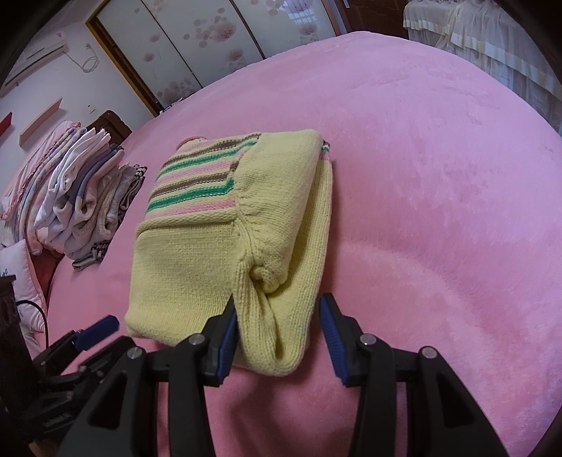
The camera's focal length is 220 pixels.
(1) How far away from the viewer does the point at column 429, row 289 sit?
A. 14.7 cm
B. 10.4 cm
C. 7.3 cm
Solution: B
(2) What's the camera's distance to the sweater at column 190, row 253?
A. 19.2 cm
B. 29.7 cm
C. 12.4 cm
Solution: C
(3) In this picture, how far from the camera is the point at column 196, row 106?
A. 123.7 cm
B. 333.0 cm
C. 202.9 cm
D. 75.4 cm
Solution: D
(4) Find the depth of the point at column 171, row 255.
A. 12.8 cm
B. 6.1 cm
Solution: A
